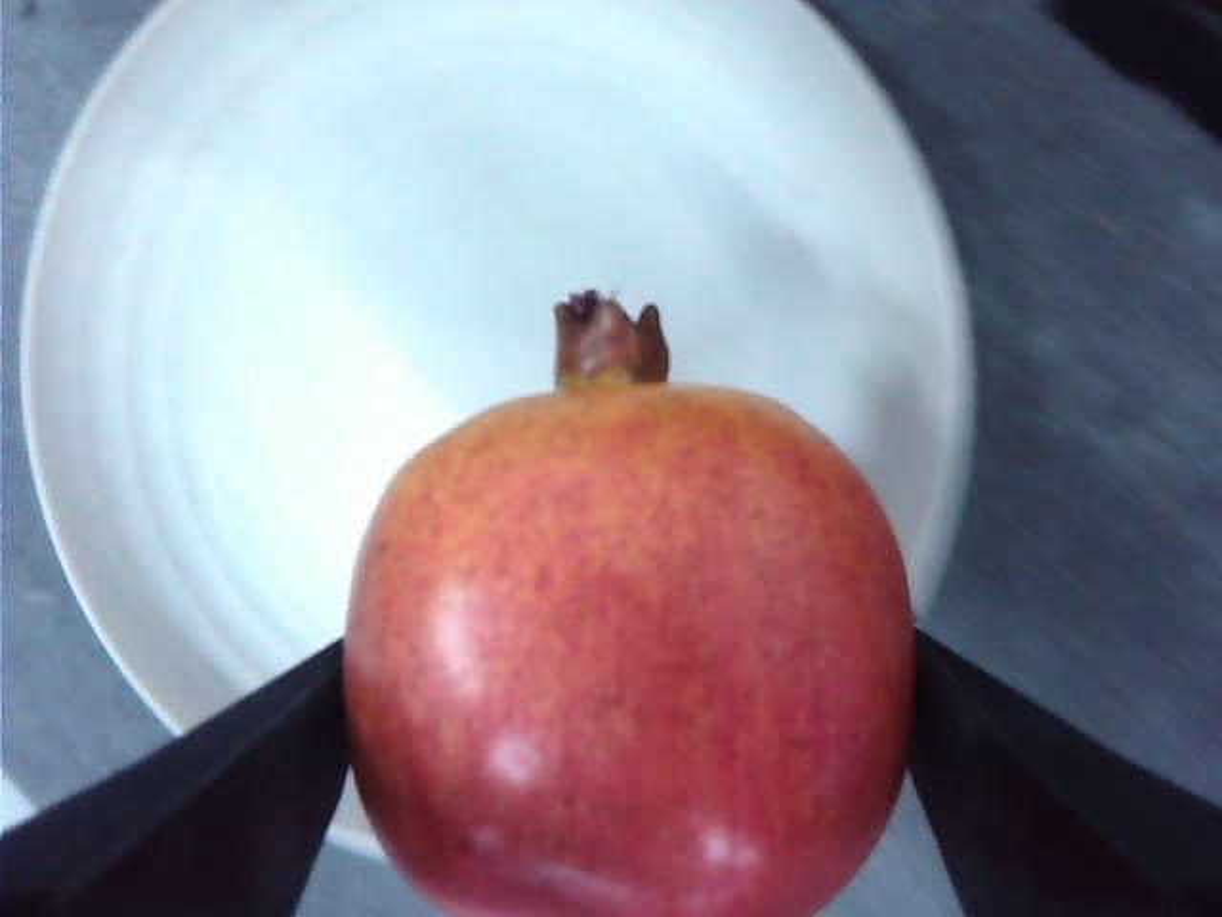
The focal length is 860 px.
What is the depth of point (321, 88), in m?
0.20
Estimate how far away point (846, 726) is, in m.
0.09
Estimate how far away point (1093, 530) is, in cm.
18.8
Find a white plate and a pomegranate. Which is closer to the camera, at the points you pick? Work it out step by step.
White plate: pixel (325, 211), depth ≈ 20.7 cm
Pomegranate: pixel (631, 640), depth ≈ 8.7 cm
Depths: 8.7 < 20.7
Closer to the camera: pomegranate
